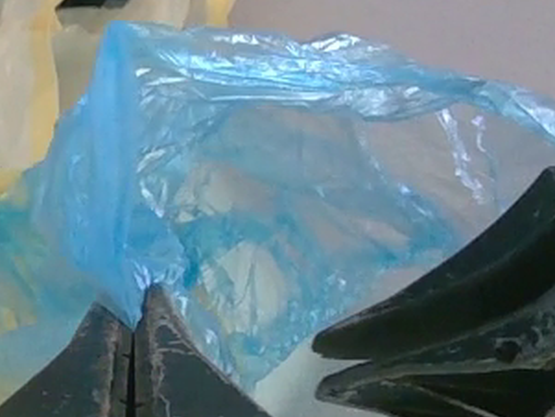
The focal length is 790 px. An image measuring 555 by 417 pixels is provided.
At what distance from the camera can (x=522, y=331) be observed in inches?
11.04

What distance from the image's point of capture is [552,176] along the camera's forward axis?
0.952 feet

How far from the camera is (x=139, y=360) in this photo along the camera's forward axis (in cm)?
10.2

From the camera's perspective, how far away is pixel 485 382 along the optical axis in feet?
0.97

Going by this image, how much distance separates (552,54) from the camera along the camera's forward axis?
0.75 meters

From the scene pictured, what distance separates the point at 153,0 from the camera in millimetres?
757

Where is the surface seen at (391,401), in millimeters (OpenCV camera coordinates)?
(41, 72, 308)

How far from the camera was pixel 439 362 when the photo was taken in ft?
0.96

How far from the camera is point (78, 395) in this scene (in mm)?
86

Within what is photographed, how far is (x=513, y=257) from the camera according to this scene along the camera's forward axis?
0.29 metres
